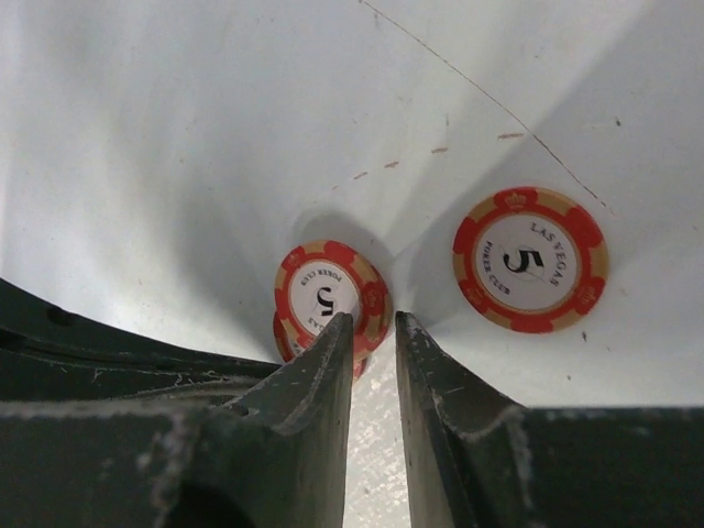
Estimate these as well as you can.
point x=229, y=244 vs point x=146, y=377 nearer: point x=146, y=377
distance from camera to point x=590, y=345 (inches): 4.7
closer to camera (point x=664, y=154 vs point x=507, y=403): point x=507, y=403
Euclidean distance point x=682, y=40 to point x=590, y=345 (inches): 2.9
